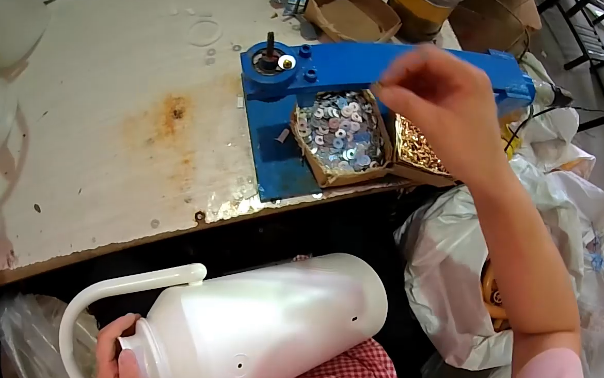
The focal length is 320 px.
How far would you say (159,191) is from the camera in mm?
421

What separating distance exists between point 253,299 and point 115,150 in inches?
12.31

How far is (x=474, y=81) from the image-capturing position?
0.679ft

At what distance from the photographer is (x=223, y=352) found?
0.268 m

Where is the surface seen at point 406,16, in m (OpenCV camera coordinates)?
(0.178, -0.309, 0.477)

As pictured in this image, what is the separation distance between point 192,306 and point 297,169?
0.229 m

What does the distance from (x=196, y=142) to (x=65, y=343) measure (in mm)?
324

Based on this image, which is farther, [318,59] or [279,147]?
[279,147]

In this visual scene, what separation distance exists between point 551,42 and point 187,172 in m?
2.572

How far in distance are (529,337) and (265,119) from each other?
43.7 centimetres

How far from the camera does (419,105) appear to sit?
0.225 m

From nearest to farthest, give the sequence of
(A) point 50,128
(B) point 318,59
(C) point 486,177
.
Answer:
(C) point 486,177
(B) point 318,59
(A) point 50,128

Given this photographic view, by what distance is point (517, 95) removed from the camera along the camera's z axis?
31.9 cm

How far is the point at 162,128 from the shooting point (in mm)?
438

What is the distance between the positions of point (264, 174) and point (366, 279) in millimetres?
198

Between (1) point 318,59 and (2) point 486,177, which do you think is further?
(1) point 318,59

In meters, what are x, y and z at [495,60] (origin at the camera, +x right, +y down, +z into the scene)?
(0.244, -0.178, 0.331)

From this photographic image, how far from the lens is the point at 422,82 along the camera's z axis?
0.872ft

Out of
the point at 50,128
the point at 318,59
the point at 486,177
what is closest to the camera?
the point at 486,177

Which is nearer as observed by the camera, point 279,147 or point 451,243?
point 279,147

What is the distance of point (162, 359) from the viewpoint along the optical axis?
25.2 cm

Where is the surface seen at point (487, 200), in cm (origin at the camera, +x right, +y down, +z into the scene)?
(16.3, 0.3, 24.7)

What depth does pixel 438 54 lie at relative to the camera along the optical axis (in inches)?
8.28
